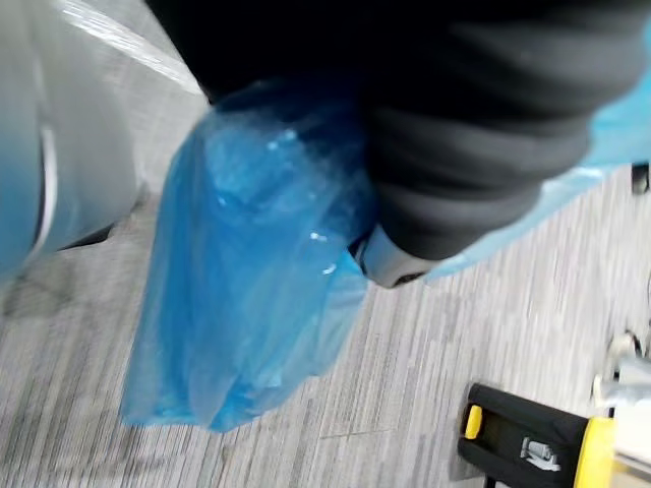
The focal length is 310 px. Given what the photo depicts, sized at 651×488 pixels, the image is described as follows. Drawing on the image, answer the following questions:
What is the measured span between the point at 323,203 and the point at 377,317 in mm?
866

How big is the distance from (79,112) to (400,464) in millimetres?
1181

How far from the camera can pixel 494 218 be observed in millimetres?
64

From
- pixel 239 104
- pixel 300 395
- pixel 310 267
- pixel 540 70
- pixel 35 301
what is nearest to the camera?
pixel 540 70

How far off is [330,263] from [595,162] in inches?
3.05

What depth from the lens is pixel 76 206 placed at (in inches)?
8.40

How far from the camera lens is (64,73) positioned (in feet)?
0.647

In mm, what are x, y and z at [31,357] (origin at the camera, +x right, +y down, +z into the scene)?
(-450, 157, 446)

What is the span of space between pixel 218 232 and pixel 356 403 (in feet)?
2.933

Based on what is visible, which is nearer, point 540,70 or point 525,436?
point 540,70

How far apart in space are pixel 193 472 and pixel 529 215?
2.486 ft

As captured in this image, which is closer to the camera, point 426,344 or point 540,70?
point 540,70

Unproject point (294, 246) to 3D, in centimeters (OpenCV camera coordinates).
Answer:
(-1.3, -0.2, 9.7)

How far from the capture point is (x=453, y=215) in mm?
62

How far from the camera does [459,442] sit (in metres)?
1.192

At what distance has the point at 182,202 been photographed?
9.4 centimetres

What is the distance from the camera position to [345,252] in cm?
10.3

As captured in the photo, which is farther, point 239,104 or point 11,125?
point 11,125

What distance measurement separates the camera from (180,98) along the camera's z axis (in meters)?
0.563

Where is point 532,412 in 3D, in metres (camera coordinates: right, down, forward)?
(0.681, 0.555, 1.055)

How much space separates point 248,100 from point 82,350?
1.946ft

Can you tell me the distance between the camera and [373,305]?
0.905 m

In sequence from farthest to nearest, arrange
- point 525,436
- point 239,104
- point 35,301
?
point 525,436, point 35,301, point 239,104
